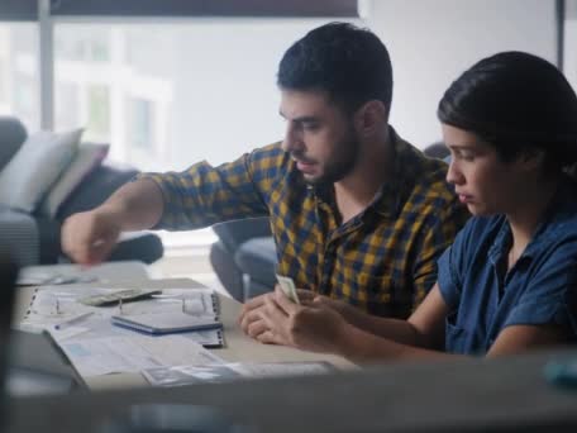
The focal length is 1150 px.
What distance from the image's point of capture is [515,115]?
183 centimetres

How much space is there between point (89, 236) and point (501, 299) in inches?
33.3

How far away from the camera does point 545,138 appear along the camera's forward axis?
72.2 inches

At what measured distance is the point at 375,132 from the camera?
240cm

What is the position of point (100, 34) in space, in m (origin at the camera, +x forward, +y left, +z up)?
(6.09, 0.99, 0.96)

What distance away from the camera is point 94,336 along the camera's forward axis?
2005mm

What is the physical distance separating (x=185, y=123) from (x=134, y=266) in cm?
301

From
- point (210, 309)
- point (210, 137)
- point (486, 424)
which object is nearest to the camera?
point (486, 424)

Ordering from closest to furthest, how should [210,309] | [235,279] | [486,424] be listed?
1. [486,424]
2. [210,309]
3. [235,279]

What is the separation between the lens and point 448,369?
2.49 ft

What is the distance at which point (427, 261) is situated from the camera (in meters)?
2.24

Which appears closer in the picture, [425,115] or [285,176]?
[285,176]

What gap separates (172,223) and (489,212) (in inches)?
39.1

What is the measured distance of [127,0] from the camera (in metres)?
5.85

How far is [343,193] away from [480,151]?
58cm

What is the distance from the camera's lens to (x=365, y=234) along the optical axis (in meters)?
2.32

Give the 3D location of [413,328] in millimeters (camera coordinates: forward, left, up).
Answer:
(2111, -229, -206)

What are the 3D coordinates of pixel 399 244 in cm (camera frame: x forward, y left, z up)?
(228, -22, -6)

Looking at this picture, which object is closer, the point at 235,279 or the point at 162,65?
the point at 235,279

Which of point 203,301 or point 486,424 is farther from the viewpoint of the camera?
point 203,301

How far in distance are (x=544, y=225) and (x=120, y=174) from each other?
3358mm

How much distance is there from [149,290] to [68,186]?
266 centimetres

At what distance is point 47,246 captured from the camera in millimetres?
4793
